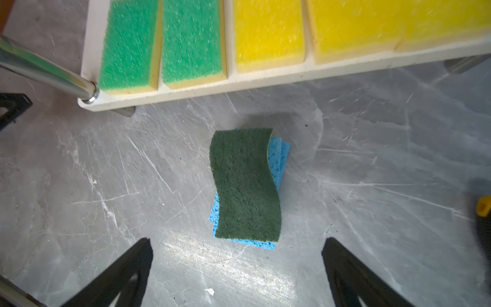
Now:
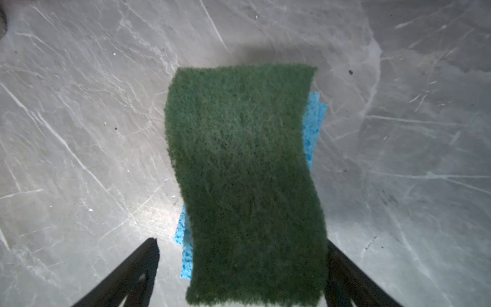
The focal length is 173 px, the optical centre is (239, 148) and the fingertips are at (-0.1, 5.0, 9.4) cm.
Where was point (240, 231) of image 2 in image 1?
[240, 200]
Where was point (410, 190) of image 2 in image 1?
[350, 193]
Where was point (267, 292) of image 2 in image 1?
[253, 233]
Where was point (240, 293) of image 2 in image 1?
[240, 233]
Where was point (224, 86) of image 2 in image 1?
[234, 137]
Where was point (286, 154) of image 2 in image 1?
[259, 165]
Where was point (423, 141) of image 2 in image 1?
[354, 163]
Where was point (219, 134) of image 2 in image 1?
[231, 157]
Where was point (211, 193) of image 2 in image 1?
[227, 183]
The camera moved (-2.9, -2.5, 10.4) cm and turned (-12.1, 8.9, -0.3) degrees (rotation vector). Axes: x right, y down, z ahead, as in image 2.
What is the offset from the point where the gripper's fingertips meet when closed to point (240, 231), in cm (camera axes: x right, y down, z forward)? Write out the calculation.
Match in image 1: (240, 200)
Lens distortion: small
With the camera's turn undone = (240, 200) rotated by (12.1, -8.9, 0.3) degrees = (213, 162)
Parallax in y = 162 − 231 = -69 px
Pixels from centre = 162 − 148 = 14 px
Depth = (focal length × move down − pixels from centre × move ahead) / parallax = (173 × (-2.5) − 14 × 10.4) / (-69) = (-432.5 − 145.6) / (-69) = -578.1 / (-69) = 8.4 cm
Right of the camera ≈ 0.0 cm
Down from the camera ≈ 3.8 cm
Offset = (right, down, depth) − fingertips = (0.0, 3.8, 8.4) − (-0.1, 5.0, 9.4) = (0.1, -1.2, -1.0) cm
Would closing now pinch that exact spot? maybe
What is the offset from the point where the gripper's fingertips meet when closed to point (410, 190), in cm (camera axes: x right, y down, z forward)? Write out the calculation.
Match in image 1: (350, 193)
Lens distortion: small
With the camera's turn undone = (350, 193) rotated by (12.1, -8.9, 0.3) degrees = (312, 154)
Parallax in x = 312 − 410 = -98 px
Pixels from centre = 312 − 239 = 73 px
Depth = (focal length × move right − pixels from centre × move ahead) / parallax = (173 × (-2.9) − 73 × 10.4) / (-98) = (-501.7 − 759.2) / (-98) = -1260.9 / (-98) = 12.9 cm
Right of the camera ≈ 12.8 cm
Down from the camera ≈ 2.9 cm
Offset = (right, down, depth) − fingertips = (12.8, 2.9, 12.9) − (-0.1, 5.0, 9.4) = (12.9, -2.1, 3.5) cm
Would closing now pinch that exact spot? no
